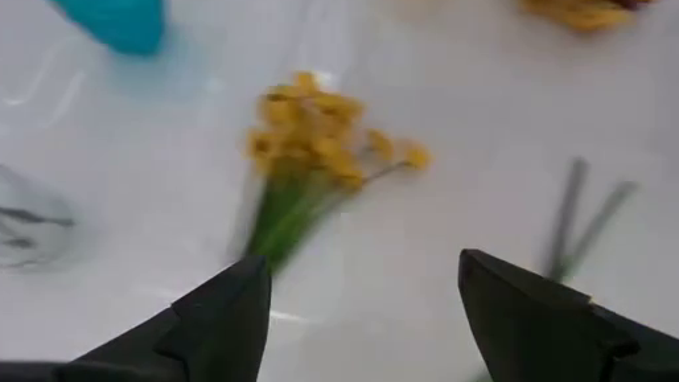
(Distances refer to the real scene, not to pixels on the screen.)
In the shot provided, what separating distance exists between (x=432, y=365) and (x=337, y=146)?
17.1cm

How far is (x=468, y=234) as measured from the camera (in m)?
0.339

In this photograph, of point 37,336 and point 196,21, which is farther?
point 196,21

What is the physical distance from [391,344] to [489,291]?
0.237m

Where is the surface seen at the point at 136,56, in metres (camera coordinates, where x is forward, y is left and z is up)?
(0.377, 0.182, 0.121)

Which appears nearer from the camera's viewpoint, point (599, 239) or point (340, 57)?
point (599, 239)

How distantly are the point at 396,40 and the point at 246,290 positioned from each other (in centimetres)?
35.6

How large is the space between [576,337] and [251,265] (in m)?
0.063

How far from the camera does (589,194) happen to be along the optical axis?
35.5 centimetres

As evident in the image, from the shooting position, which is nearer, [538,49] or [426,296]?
[426,296]

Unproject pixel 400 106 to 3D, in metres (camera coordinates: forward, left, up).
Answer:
(0.373, -0.052, 0.073)

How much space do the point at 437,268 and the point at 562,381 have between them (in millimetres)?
266

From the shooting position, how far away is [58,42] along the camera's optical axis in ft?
1.239

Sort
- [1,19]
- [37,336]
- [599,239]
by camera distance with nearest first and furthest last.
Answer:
[37,336] < [599,239] < [1,19]

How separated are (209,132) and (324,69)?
11.5 centimetres

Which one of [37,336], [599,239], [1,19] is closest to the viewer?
[37,336]

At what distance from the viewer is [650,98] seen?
1.271 ft

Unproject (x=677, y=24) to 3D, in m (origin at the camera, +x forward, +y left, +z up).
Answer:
(0.415, -0.317, 0.156)

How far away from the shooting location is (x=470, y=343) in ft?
1.024

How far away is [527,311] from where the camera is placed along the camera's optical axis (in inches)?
3.01

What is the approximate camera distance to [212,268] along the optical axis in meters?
0.320

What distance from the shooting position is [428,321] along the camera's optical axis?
1.035 feet

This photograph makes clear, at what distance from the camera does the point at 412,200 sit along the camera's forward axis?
1.134ft
